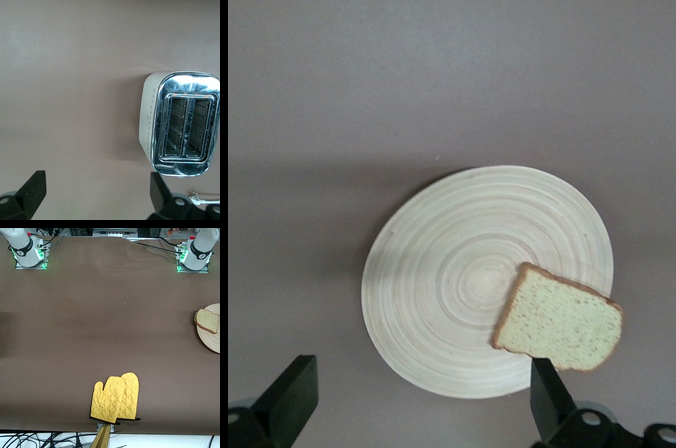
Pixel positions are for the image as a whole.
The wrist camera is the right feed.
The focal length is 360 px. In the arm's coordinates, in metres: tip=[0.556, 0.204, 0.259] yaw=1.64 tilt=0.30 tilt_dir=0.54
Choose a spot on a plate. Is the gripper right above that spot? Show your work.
Plate: at (464, 290)
Where the gripper would land: (407, 215)
Gap right in the picture ≈ 0.065 m
Gap up in the picture ≈ -0.110 m
Picture right, in the arm's axes = (cos(yaw), sin(yaw)) = (cos(1.64), sin(1.64)) = (-0.069, 0.998)
Picture up, in the arm's axes = (-sin(yaw), cos(yaw)) = (-0.998, -0.069)
Move = gap right × picture right + gap up × picture up = 0.065 × (-0.069, 0.998) + (-0.110) × (-0.998, -0.069) = (0.105, 0.072) m
New position = tip + move = (0.556, 0.204) + (0.105, 0.072) = (0.661, 0.276) m
Distance to move = √(0.105² + 0.072²) = 0.127 m
Lined up (within 0.02 m)? 0.127 ≥ 0.02, so no
